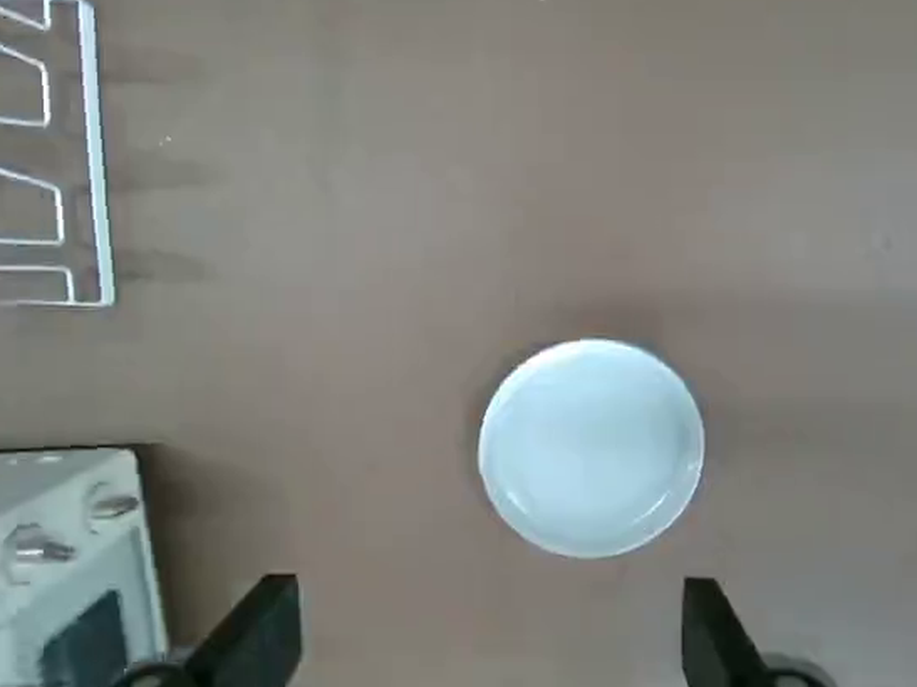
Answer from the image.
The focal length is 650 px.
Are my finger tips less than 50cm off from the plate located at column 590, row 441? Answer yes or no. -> yes
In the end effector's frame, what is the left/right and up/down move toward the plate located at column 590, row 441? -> 5.3cm right, then 5.3cm down
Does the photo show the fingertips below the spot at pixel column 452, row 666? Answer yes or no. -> no
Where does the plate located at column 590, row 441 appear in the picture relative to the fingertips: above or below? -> above
